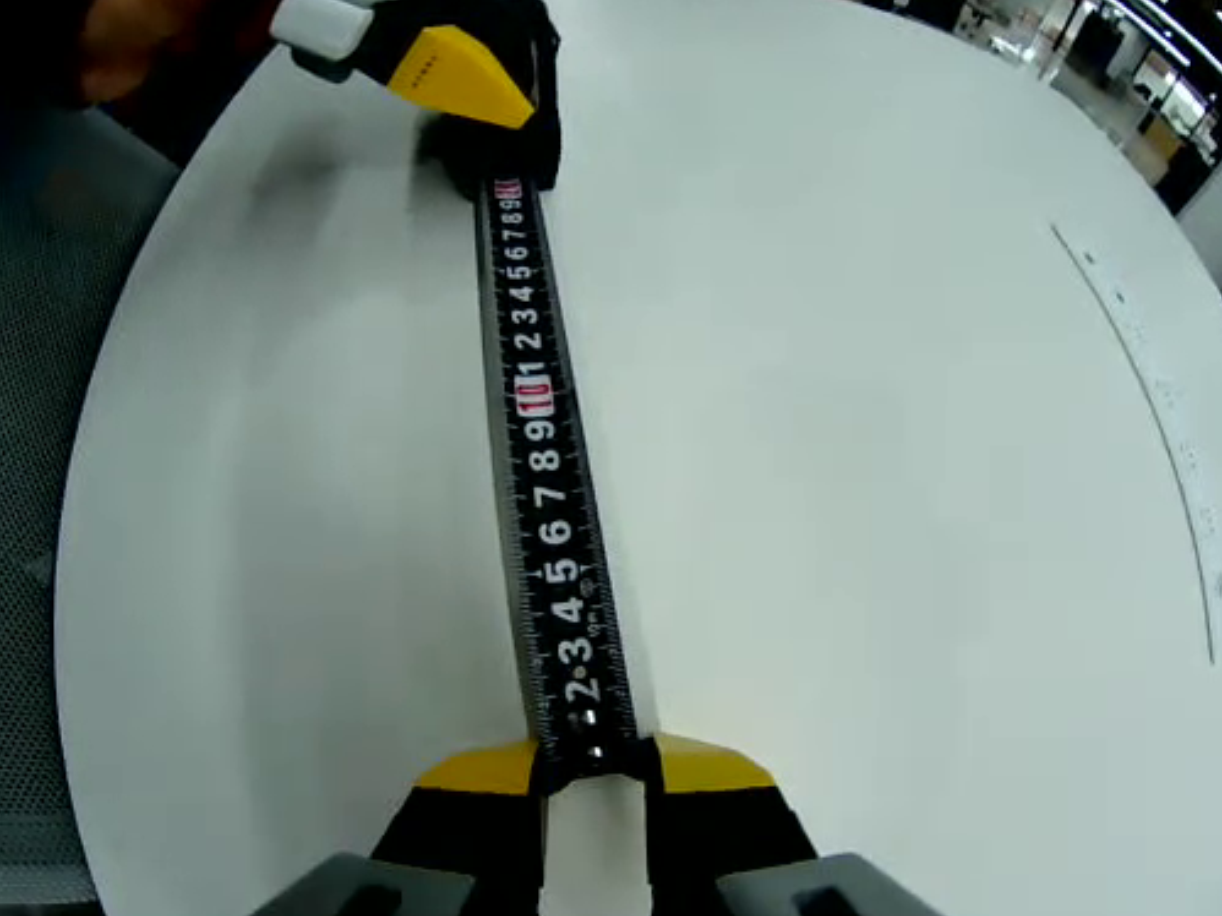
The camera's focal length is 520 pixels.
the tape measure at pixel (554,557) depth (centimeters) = 12
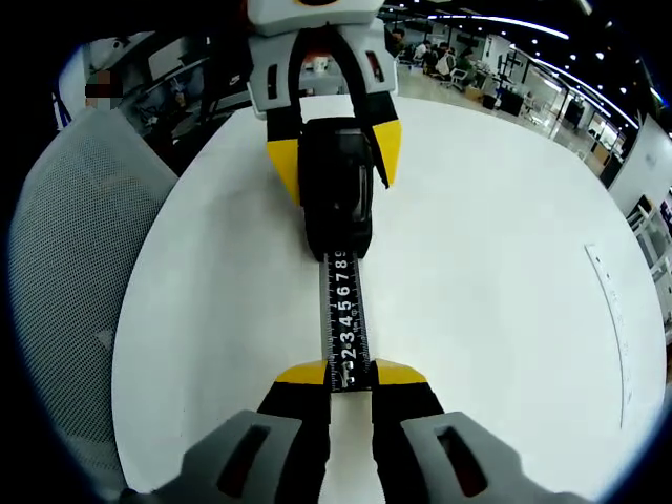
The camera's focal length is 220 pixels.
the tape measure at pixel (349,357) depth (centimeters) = 12
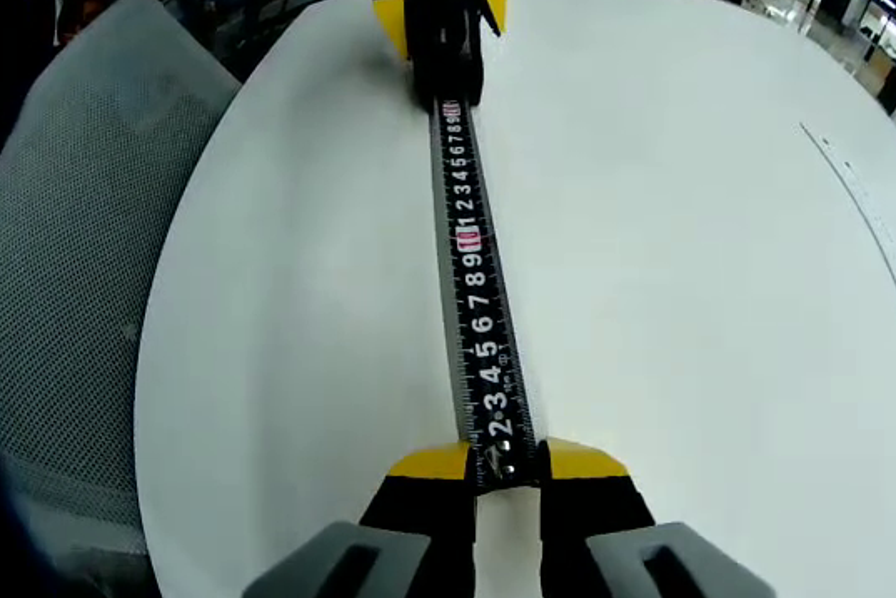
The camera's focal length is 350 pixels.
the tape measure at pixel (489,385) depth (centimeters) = 13
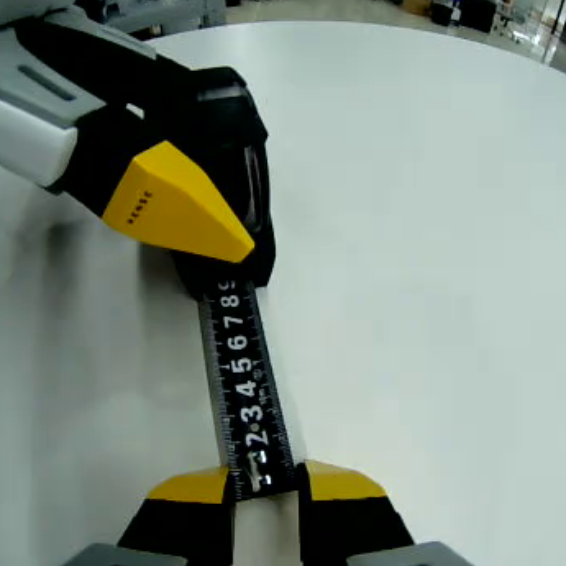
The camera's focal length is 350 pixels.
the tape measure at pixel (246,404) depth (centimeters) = 12
